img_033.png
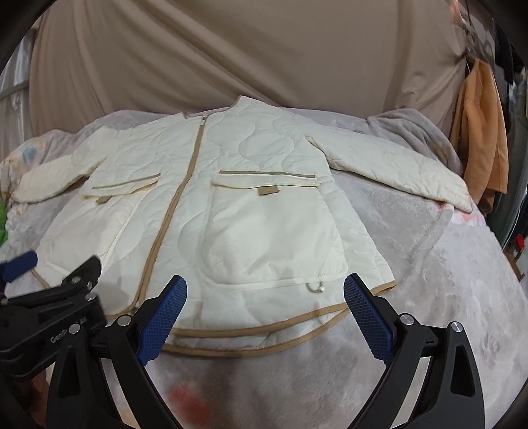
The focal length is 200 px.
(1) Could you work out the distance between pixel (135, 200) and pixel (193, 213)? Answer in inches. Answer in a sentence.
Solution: The actual distance between pixel (135, 200) and pixel (193, 213) is close to 4.3 inches.
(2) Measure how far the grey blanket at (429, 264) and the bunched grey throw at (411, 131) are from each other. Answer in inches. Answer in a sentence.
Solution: distance from the grey blanket at (429, 264) to the bunched grey throw at (411, 131) is roughly 18.1 inches
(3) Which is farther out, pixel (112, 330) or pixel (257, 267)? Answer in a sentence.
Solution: Of the pair pixel (112, 330) and pixel (257, 267), the one farther out is pixel (257, 267).
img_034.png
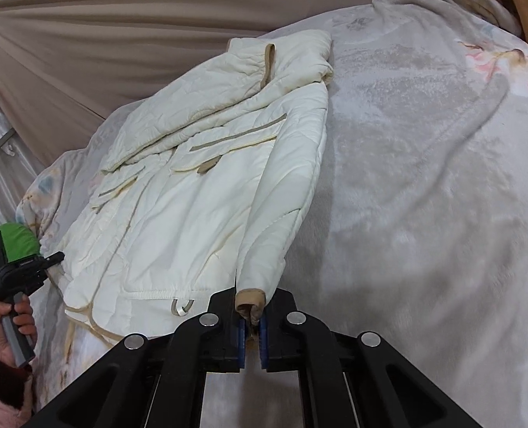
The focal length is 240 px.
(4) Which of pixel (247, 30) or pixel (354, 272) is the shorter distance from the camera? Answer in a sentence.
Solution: Of pixel (247, 30) and pixel (354, 272), the shallower in depth is pixel (354, 272).
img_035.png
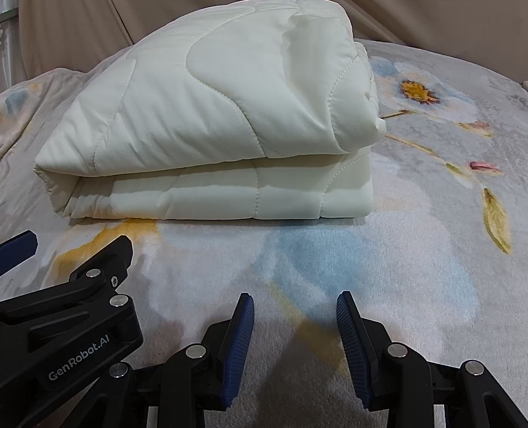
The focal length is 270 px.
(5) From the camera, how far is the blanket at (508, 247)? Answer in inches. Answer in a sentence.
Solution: By my estimate, the blanket at (508, 247) is 5.1 inches from the camera.
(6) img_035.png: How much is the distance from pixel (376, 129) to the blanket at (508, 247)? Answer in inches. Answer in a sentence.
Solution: The straight-line distance between pixel (376, 129) and the blanket at (508, 247) is 5.4 inches.
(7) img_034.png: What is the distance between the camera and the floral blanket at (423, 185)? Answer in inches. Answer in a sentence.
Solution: Looking through the camera, the floral blanket at (423, 185) is about 6.2 inches away.
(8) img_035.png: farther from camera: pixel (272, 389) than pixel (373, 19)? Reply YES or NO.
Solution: NO
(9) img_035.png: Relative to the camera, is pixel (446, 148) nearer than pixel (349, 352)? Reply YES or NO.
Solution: NO
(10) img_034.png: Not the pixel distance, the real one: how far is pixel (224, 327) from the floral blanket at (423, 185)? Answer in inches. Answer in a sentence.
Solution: The distance from pixel (224, 327) to the floral blanket at (423, 185) is 6.7 inches.
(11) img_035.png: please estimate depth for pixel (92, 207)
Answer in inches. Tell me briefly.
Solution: Pixel (92, 207) has a depth from the camera of 7.1 inches.
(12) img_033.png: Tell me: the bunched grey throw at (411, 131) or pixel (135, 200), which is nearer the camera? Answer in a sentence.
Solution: Depth-wise, of the bunched grey throw at (411, 131) and pixel (135, 200), the nearer is pixel (135, 200).
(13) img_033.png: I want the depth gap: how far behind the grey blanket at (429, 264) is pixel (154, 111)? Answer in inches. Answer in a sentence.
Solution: The extra depth of pixel (154, 111) over the grey blanket at (429, 264) is 12.0 inches.
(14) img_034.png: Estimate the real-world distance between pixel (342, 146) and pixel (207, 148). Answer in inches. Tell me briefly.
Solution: The distance separating pixel (342, 146) and pixel (207, 148) is roughly 6.6 inches.
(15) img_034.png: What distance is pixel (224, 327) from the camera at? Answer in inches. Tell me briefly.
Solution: Pixel (224, 327) lies at roughly 3.1 inches from the camera.
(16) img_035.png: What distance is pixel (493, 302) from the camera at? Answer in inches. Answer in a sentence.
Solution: By my estimate, pixel (493, 302) is 4.1 inches from the camera.
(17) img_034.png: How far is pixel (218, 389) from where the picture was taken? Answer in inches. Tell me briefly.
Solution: Pixel (218, 389) lies at roughly 5.2 inches from the camera.
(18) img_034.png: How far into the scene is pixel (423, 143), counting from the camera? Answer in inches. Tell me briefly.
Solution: The range from the camera to pixel (423, 143) is 7.0 inches.
